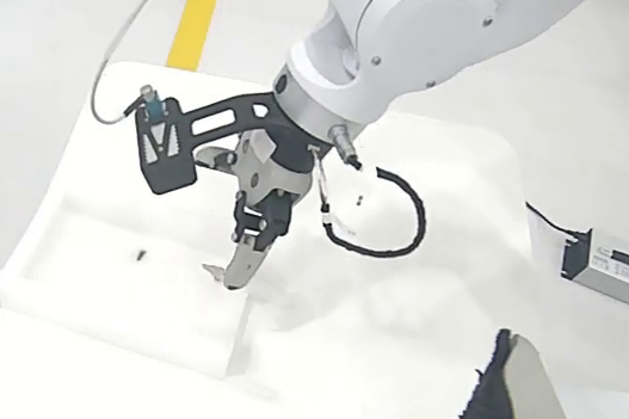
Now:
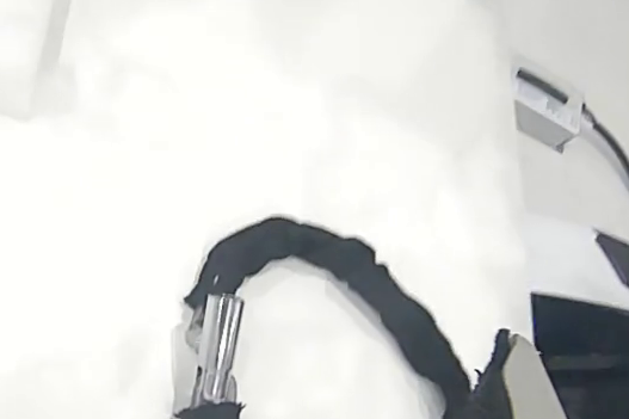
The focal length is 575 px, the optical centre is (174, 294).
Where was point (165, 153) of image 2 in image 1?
[309, 388]
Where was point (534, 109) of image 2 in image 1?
out of view
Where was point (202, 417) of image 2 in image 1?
out of view
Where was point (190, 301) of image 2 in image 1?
out of view
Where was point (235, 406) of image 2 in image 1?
out of view
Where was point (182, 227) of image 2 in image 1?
out of view
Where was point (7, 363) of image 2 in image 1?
out of view
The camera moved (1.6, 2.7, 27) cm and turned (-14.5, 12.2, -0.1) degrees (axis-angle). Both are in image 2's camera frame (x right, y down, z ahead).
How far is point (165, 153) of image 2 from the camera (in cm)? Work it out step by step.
In image 1: (309, 388)
Lens distortion: small
Without the rotation = (309, 388) rotated by (14.5, -12.2, 0.1) degrees = (183, 241)
Parallax in y = 241 − 153 = 88 px
Pixels from centre = 241 − 294 = -53 px
Depth = (focal length × move down − pixels from centre × move ahead) ÷ parallax = (575 × 2.7 − (-53) × 27) ÷ 88 = (1552.5 − (-1431)) ÷ 88 = 2983.5 ÷ 88 = 33.9 cm
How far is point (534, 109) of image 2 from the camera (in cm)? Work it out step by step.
In image 1: out of view, so can't triangulate
Estimated depth ≈ 124.9 cm
